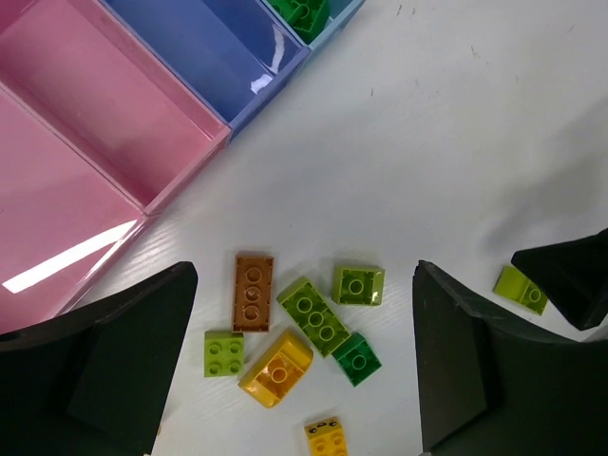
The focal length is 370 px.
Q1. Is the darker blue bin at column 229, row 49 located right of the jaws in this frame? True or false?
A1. false

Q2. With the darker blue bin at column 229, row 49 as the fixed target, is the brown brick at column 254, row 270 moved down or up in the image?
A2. up

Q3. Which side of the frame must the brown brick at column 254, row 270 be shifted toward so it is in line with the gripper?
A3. right

